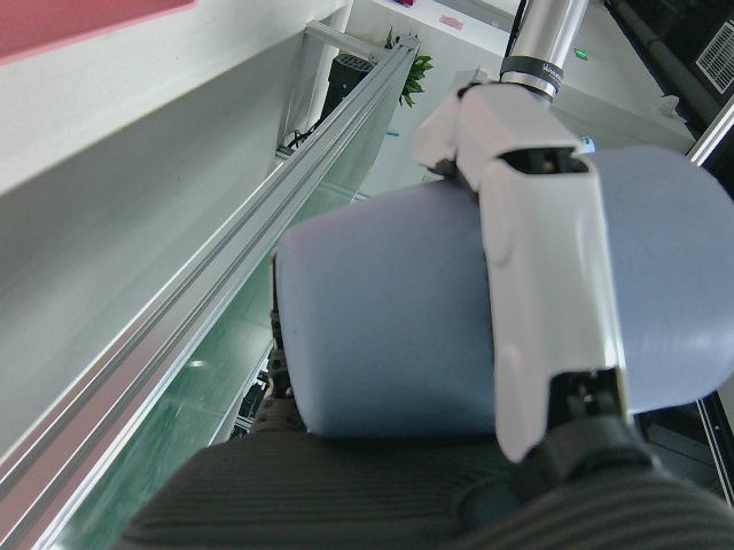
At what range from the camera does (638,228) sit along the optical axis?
4.11 inches

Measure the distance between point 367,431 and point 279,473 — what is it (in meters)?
0.023

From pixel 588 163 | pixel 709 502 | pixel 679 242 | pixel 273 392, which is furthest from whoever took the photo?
pixel 273 392

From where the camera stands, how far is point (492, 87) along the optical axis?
0.336 feet

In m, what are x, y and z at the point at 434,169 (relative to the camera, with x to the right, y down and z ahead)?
(0.015, -0.024, 0.118)

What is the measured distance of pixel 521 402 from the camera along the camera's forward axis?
0.241 feet

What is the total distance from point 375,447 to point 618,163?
0.266 feet

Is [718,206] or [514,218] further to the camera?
[718,206]

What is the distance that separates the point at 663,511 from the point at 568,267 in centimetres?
3.1

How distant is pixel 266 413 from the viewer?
0.428ft

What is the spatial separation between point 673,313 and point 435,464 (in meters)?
0.054

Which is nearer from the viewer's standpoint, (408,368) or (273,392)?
(408,368)

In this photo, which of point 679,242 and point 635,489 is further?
point 679,242

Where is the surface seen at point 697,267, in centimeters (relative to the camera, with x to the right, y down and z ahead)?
(6.4, -0.2, 10.3)

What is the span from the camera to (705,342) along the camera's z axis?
10.5cm

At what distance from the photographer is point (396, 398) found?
3.99 inches

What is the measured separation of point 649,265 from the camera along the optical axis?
0.333ft

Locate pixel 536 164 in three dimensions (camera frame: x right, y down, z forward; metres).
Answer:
(0.025, -0.017, 0.081)

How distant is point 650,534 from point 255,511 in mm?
51

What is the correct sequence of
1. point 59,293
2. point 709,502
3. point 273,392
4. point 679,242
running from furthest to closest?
point 59,293 → point 273,392 → point 679,242 → point 709,502

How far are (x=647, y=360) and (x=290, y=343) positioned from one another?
71 millimetres

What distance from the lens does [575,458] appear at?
6.4 cm

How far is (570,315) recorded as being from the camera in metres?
0.071
